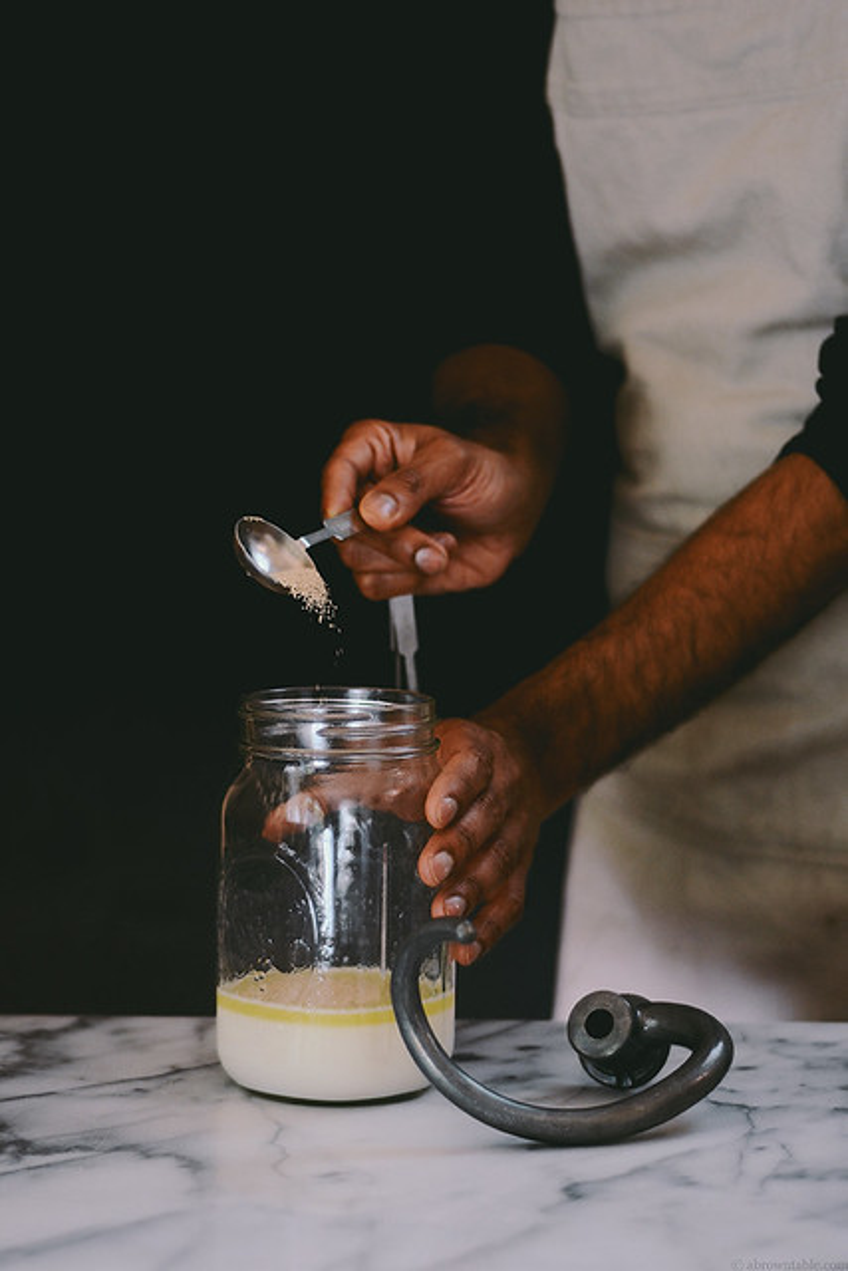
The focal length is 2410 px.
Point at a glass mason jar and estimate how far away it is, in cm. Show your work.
Location: (324, 894)
Edge pixels: (316, 1097), (336, 688)
Size in the image = sqrt((336 - 316)^2 + (1097 - 688)^2) = 409 px
Real size ≈ 16.1 cm
Depth = focal length * real size / size in the image = 2410 * 16.1 / 409 = 94.9 cm
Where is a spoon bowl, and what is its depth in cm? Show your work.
Location: (269, 553)
Edge pixels: (237, 525), (316, 576)
Size in the image = sqrt((316 - 237)^2 + (576 - 525)^2) = 94 px
Real size ≈ 4.4 cm
Depth = focal length * real size / size in the image = 2410 * 4.4 / 94 = 112.8 cm
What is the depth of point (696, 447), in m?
1.438
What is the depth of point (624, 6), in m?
1.444
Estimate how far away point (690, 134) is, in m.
1.431
